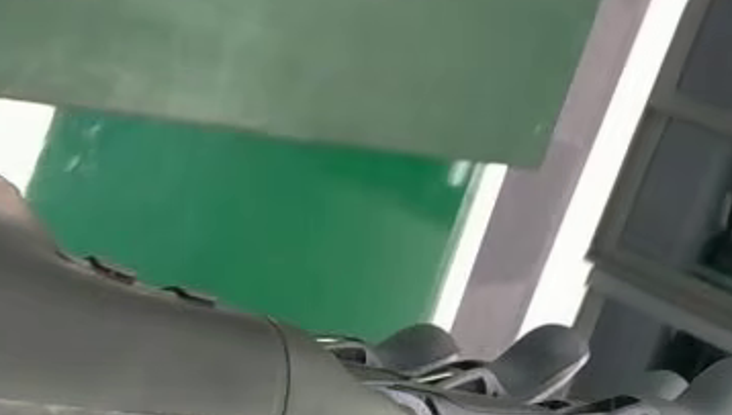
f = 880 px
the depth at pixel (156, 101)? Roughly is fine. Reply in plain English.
The camera is 437mm from pixel (156, 101).
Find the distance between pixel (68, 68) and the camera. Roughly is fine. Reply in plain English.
Roughly 397mm from the viewpoint.
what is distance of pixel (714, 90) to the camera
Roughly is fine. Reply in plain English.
2442mm or so.
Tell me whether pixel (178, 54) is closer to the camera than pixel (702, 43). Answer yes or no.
Yes
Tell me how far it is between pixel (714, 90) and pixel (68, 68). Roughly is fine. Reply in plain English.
roughly 2358mm
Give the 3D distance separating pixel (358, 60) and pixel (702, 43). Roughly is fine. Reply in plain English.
About 2207mm.
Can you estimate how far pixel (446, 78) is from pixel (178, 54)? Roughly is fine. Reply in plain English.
They're about 225mm apart.
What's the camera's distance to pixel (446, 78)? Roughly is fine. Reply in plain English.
610mm.
